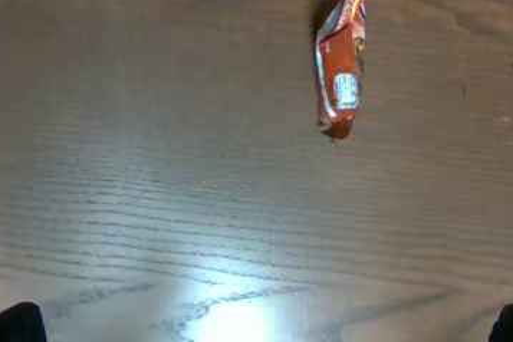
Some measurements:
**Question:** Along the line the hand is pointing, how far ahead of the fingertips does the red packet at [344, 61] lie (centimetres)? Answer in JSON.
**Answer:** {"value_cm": 18.2}

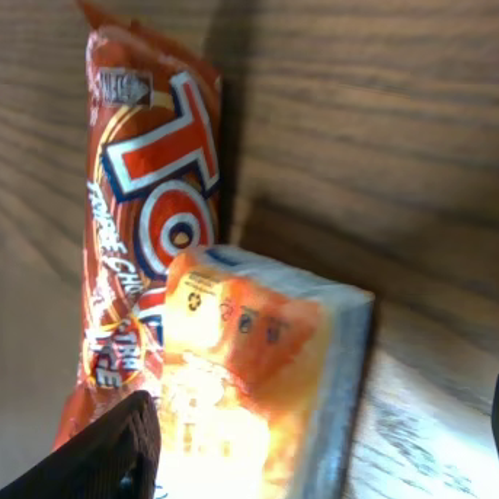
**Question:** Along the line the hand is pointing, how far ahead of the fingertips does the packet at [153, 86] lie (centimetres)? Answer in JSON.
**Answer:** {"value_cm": 5.3}

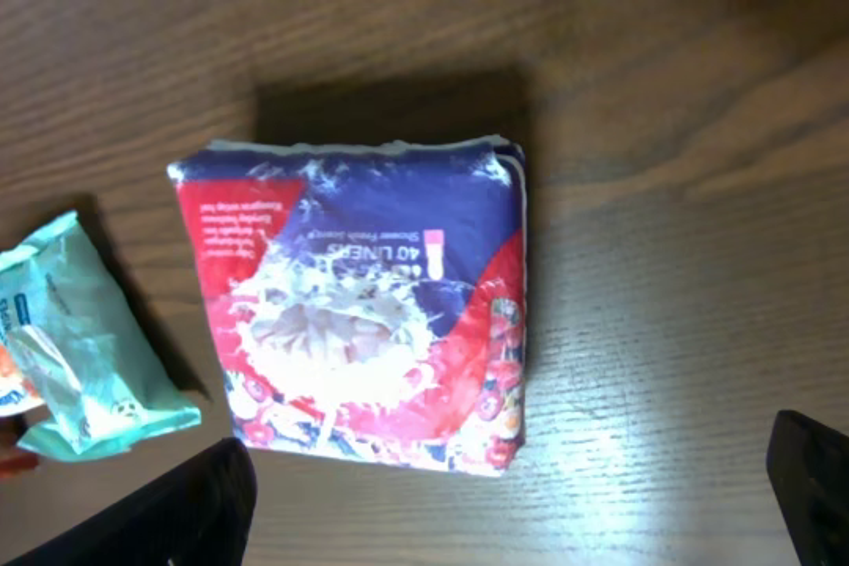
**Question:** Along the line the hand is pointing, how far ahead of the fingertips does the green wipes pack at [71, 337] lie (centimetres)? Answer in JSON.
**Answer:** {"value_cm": 13.7}

